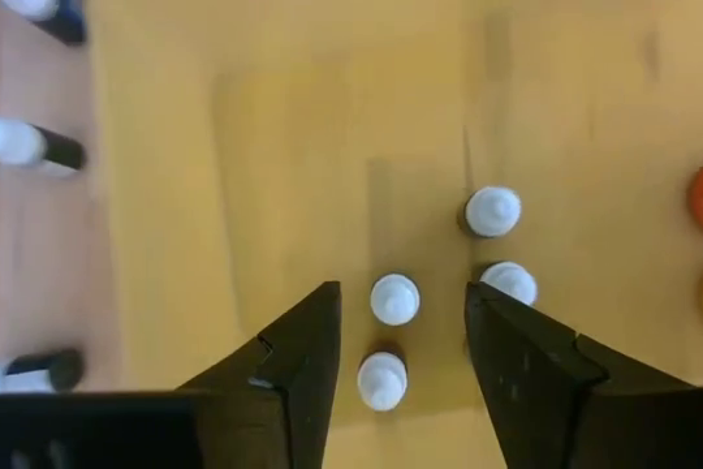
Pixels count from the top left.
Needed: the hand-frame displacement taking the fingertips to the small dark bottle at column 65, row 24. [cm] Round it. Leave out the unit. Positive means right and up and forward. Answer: -15, 8, 11
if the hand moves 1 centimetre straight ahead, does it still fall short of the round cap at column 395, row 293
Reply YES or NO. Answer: YES
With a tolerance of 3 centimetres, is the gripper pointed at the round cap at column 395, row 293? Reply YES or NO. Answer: YES
